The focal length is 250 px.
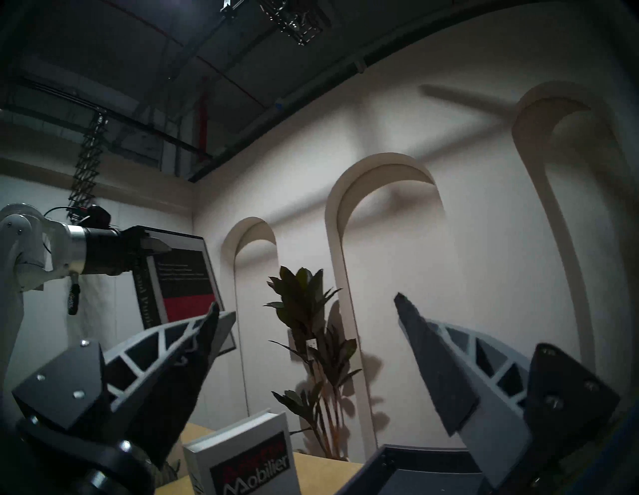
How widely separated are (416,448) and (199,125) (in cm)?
465.1

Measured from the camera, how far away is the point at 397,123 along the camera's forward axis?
5.270 ft

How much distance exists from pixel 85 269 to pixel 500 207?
162.8 cm

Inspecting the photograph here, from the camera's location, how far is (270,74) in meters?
3.407

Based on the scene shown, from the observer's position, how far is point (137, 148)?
4.049m

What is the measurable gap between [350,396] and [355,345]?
369 millimetres

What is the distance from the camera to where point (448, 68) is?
1.441 meters

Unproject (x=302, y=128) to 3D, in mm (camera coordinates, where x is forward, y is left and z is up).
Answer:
(2095, 117, 1065)

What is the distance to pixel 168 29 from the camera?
2109 millimetres

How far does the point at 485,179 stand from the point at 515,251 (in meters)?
0.428

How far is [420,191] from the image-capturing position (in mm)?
1645

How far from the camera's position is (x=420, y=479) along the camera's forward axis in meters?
0.373

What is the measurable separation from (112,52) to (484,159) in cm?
391.1

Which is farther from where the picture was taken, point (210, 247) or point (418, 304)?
point (210, 247)

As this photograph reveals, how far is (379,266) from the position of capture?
1.735m

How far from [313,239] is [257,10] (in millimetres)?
2994

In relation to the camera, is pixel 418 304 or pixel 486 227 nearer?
pixel 486 227

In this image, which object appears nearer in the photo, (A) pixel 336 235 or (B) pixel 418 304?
(B) pixel 418 304

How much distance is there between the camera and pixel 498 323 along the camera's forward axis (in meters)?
1.131

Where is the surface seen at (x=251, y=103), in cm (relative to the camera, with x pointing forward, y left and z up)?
(384.0, 108.0, 241.9)

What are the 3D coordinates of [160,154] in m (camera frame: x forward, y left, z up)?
(4.088, 2.838, 1.724)

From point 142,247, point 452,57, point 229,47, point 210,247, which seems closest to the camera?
point 142,247

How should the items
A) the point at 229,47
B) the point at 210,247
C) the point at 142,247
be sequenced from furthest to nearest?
the point at 229,47 > the point at 210,247 > the point at 142,247
